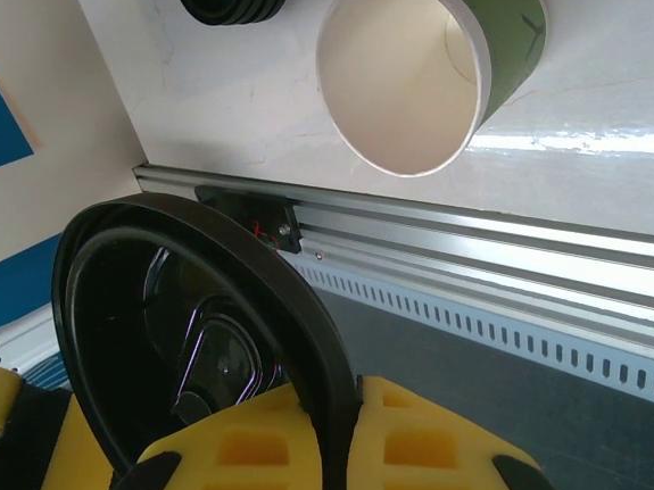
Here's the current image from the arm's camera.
Query: For this image, is the camera closer to the spot at pixel [41, 213] or not, when compared with the cup at [422, 71]? True or false?
Result: False.
Query: Distance, the spot at pixel [171, 213] to the cup at [422, 71]? Use inches.
Result: 9.0
Query: Work out which of the spot at pixel [622, 31] and the spot at pixel [309, 446] is closer to the camera.
Result: spot at pixel [309, 446]
Query: Which one is deeper in the image, the spot at pixel [486, 215] or the spot at pixel [560, 479]?
Result: spot at pixel [560, 479]
Query: Next: the spot at pixel [171, 213] or the spot at pixel [407, 335], which is closer to the camera?
Result: spot at pixel [171, 213]
